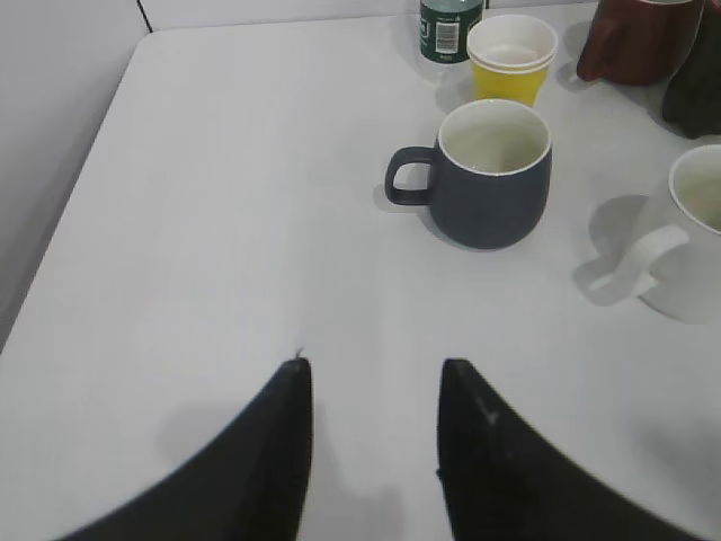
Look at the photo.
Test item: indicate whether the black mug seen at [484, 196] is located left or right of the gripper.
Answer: right
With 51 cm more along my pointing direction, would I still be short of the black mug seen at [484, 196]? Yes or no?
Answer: No.
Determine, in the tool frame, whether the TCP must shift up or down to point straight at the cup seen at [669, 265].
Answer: down
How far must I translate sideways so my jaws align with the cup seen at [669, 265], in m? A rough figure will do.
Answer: right: 0.19
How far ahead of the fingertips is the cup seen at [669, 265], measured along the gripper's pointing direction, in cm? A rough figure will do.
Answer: 23
